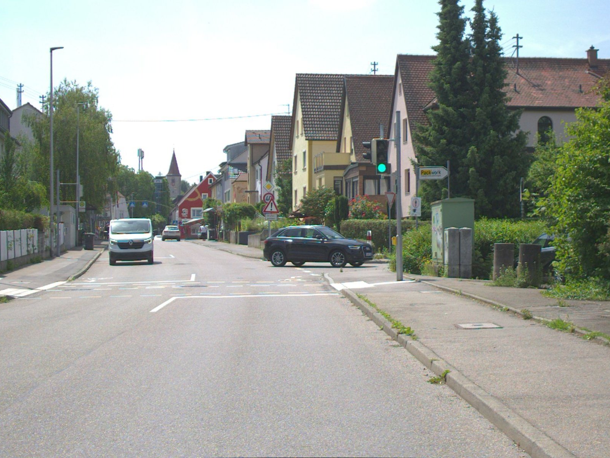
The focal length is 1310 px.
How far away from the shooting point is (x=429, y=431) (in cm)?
932

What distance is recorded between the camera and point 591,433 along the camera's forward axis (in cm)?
847

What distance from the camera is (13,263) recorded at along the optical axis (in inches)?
1725

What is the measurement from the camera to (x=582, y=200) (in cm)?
2206

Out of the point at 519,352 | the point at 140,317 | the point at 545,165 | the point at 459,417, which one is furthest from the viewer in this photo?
the point at 545,165

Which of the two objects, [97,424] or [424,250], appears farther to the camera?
[424,250]

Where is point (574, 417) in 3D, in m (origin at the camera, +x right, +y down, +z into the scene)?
(1.90, 1.32, 9.22)

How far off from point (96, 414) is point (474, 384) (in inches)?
129

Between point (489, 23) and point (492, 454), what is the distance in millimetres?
51591

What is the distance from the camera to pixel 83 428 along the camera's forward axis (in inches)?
379

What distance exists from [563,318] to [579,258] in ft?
25.5

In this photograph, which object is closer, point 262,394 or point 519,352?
point 262,394

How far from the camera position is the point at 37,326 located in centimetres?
2054

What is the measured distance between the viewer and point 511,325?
17.4m

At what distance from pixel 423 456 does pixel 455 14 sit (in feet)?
173

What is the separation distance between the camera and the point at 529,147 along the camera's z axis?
192ft

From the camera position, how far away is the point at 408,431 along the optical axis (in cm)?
937

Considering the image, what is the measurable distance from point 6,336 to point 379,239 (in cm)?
3897

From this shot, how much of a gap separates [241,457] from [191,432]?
1.10m

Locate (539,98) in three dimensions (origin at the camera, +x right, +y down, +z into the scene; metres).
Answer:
(12.71, -7.01, 70.80)

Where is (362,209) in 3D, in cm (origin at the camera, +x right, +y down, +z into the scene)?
(298, -98, 6734)

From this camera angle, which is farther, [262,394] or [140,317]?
[140,317]

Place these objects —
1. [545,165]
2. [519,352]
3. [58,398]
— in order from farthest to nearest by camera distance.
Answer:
1. [545,165]
2. [519,352]
3. [58,398]
